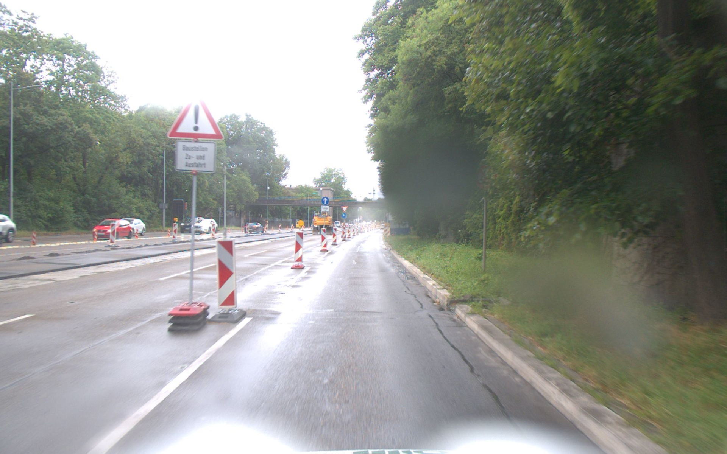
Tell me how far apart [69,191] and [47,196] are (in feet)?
38.7

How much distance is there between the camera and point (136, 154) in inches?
2554

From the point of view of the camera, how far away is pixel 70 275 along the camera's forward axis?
56.3ft

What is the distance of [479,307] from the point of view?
10.1 m

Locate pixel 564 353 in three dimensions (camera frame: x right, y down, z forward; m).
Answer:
(2.11, 1.34, 6.59)

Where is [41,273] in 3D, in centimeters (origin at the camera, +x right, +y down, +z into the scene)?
(-943, 138, 1755)

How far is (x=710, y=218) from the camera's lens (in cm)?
750

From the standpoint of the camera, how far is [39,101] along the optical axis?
4537 cm

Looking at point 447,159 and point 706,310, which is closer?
point 706,310

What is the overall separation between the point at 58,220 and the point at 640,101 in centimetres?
5090

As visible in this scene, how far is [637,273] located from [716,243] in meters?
2.62

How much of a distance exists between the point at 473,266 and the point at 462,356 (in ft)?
31.0

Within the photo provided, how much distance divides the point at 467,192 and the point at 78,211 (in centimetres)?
3782

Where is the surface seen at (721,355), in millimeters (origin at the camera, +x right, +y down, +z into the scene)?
(3396, 1219, 5900)

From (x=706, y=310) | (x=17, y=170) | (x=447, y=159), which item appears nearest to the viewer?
(x=706, y=310)

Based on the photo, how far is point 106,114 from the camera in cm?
5185

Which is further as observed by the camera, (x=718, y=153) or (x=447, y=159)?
(x=447, y=159)

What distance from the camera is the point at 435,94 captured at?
31708 mm

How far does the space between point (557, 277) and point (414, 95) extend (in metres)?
24.7

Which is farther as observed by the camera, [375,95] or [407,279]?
[375,95]

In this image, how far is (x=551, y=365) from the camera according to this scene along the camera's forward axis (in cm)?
617

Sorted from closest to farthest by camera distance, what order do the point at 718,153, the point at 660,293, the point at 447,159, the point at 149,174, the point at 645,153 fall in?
the point at 645,153, the point at 718,153, the point at 660,293, the point at 447,159, the point at 149,174

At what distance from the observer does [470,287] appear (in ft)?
41.5
